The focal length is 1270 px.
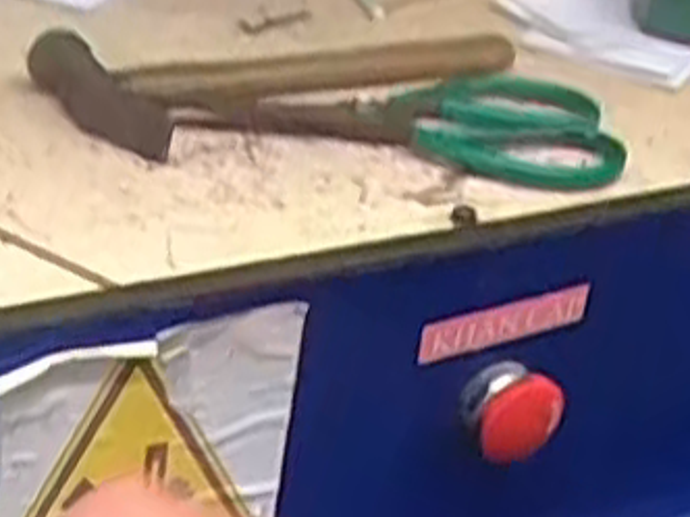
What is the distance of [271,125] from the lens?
526 mm

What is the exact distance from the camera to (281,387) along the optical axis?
0.46m

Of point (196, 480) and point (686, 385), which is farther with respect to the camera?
point (686, 385)

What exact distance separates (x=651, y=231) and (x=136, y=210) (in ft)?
0.63

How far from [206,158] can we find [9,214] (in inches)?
3.43

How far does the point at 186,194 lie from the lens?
50.2 cm

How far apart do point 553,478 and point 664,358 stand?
0.254ft

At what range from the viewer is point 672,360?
1.905ft

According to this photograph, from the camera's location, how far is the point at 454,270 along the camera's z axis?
17.34 inches

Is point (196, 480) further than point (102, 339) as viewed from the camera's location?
Yes

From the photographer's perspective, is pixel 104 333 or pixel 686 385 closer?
pixel 104 333

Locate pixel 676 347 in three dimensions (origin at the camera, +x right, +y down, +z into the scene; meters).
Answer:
(0.145, 0.039, 0.570)

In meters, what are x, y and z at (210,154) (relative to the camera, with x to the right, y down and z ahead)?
(-0.055, -0.043, 0.525)

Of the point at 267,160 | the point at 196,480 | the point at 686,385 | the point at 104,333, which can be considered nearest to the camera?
the point at 104,333

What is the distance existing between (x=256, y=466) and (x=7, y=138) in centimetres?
17.7

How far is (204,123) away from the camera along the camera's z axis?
0.53 meters

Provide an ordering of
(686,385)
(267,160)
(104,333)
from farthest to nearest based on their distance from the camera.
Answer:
(686,385), (267,160), (104,333)

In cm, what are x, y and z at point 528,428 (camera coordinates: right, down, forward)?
(7.2, 6.7, 50.5)

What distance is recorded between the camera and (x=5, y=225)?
47.0 centimetres

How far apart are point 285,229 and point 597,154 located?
14.3 cm

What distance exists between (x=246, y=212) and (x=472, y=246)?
0.11 m

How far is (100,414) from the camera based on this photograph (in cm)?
42.8

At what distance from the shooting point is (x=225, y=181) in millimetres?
511
